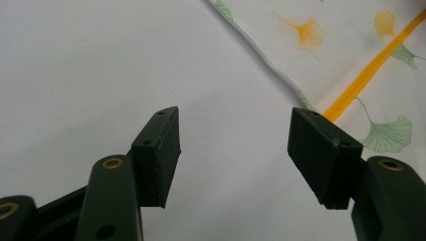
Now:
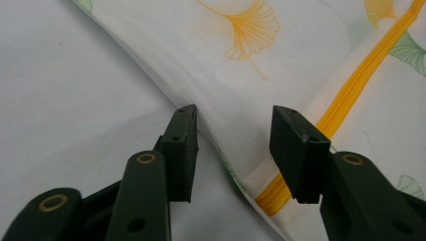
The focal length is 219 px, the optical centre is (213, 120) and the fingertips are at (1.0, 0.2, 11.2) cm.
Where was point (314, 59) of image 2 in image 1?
[345, 54]
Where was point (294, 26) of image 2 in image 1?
[333, 35]
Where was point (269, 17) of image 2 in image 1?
[318, 29]
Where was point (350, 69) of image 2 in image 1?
[366, 62]
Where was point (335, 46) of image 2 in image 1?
[357, 48]
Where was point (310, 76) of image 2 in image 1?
[343, 63]
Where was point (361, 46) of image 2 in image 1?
[373, 50]
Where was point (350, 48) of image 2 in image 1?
[366, 50]
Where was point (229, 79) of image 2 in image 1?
[298, 60]
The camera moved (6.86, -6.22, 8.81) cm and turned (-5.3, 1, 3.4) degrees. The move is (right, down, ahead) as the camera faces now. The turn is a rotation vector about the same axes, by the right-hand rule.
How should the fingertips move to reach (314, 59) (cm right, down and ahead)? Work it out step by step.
Match in image 1: (345, 54)
Lens distortion: small
With the camera's turn undone = (345, 54) rotated by (5.3, -1, -3.4) degrees = (339, 24)
Shift in y = 24 − 59 = -35 px
Pixels from centre = 24 − 120 = -96 px
Depth = (focal length × move down − pixels from centre × move ahead) ÷ shift = (219 × (-6.22) − (-96) × 8.81) ÷ (-35) = (-1362.18 − (-845.76)) ÷ (-35) = -516.42 ÷ (-35) = 14.8 cm
Right of the camera = (x − centre x) × depth ÷ focal length = (314 − 213) × 14.8 ÷ 219 = 6.8 cm
Down from the camera = (y − centre y) × depth ÷ focal length = (59 − 120) × 14.8 ÷ 219 = -4.1 cm
From the fingertips = (right, down, depth) − fingertips = (6.8, -4.1, 14.8) − (1.0, 0.2, 11.2) = (5.8, -4.3, 3.6) cm
Between the fingers? no
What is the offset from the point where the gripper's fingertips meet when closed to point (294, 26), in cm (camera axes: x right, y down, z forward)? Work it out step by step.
Match in image 1: (333, 35)
Lens distortion: small
With the camera's turn undone = (333, 35) rotated by (5.3, -1, -3.4) degrees = (327, 4)
Shift in x = 327 − 294 = 33 px
Pixels from centre = 327 − 213 = 114 px
Depth = (focal length × move right − pixels from centre × move ahead) ÷ shift = (219 × 6.86 − 114 × 8.81) ÷ 33 = (1502.34 − 1004.34) ÷ 33 = 498 ÷ 33 = 15.1 cm
Right of the camera = (x − centre x) × depth ÷ focal length = (294 − 213) × 15.1 ÷ 219 = 5.6 cm
Down from the camera = (y − centre y) × depth ÷ focal length = (26 − 120) × 15.1 ÷ 219 = -6.5 cm
From the fingertips = (right, down, depth) − fingertips = (5.6, -6.5, 15.1) − (1.0, 0.2, 11.2) = (4.6, -6.7, 3.9) cm
Between the fingers? no
